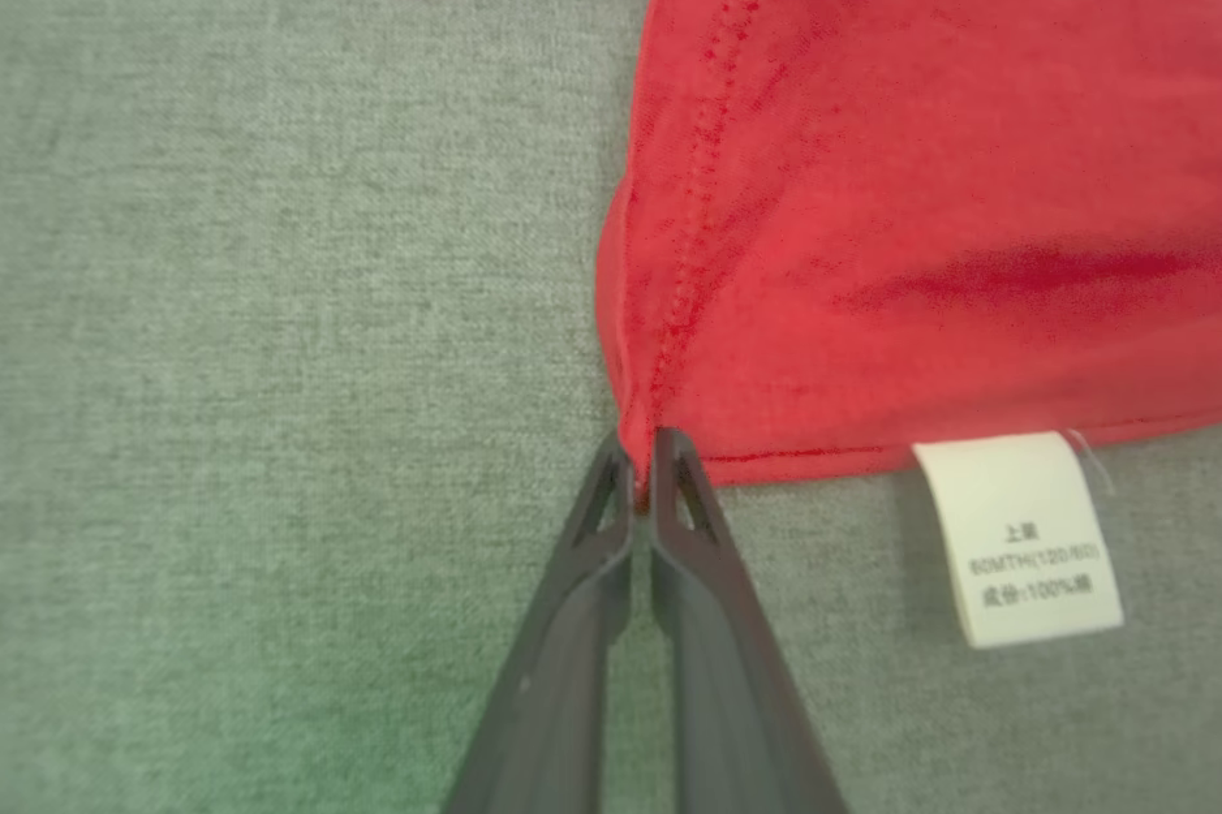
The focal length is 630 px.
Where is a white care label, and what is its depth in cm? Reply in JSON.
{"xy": [1035, 589], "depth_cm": 10.1}
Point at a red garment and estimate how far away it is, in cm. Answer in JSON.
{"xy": [1029, 198], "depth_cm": 11.8}
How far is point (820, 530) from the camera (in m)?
0.11
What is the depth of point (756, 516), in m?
0.10
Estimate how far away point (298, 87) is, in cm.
11.1
